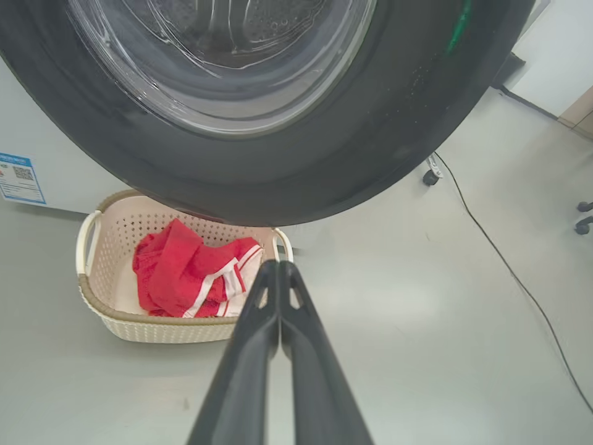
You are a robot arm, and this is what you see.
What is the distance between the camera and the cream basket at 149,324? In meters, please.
0.369 meters

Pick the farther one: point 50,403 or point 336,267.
point 336,267

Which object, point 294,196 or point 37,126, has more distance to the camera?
point 37,126

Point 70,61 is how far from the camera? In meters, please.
0.314 meters

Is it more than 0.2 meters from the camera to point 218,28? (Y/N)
Y

